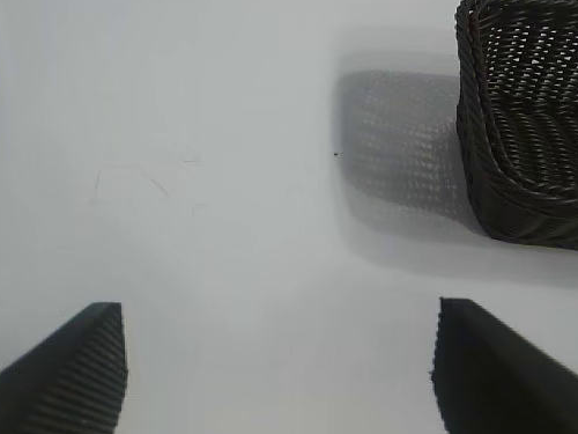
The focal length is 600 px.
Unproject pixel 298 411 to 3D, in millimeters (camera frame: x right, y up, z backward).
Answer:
(6, -112, -349)

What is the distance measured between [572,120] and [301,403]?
335mm

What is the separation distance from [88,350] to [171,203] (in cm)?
33.6

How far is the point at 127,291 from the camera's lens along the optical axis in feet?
1.261

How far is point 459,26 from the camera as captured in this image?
444mm

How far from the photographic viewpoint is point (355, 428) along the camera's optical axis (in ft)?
1.135

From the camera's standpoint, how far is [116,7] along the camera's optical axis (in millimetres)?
557

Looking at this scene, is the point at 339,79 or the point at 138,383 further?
the point at 339,79

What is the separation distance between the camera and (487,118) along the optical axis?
0.390 m

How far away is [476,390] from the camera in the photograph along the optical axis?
0.346 ft

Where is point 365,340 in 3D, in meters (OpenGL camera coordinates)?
(0.048, -0.078, -0.379)

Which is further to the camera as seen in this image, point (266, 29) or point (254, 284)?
point (266, 29)

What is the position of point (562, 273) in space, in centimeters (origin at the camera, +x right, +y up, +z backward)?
(19.1, -3.9, -42.2)

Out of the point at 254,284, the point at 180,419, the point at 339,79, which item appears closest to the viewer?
the point at 180,419

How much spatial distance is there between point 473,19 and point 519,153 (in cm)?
11.2

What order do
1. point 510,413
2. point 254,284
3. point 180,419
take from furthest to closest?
point 254,284 > point 180,419 > point 510,413

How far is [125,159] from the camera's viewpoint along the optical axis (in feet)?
1.479

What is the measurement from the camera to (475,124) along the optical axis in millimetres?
392

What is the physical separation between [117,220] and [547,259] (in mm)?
304

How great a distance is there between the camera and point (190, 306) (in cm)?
38.2

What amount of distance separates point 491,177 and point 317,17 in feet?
0.909

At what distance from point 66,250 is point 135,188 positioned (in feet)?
0.221

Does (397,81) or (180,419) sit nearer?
(180,419)
